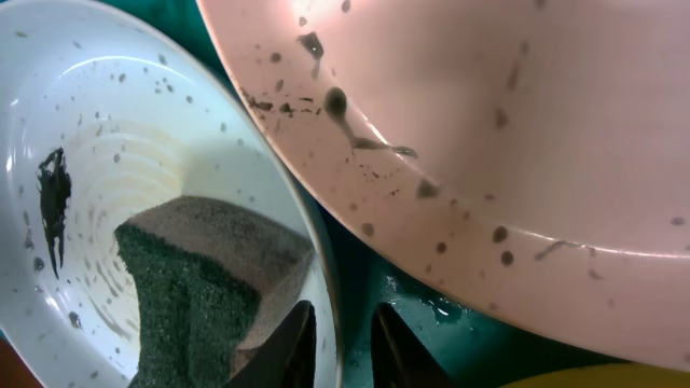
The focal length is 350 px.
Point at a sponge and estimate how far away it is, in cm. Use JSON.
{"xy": [217, 263], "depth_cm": 9.0}
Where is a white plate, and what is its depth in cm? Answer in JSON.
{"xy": [159, 146], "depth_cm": 12.1}
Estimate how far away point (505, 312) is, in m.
0.075
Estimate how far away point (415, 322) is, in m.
0.106
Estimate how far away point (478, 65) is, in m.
0.077
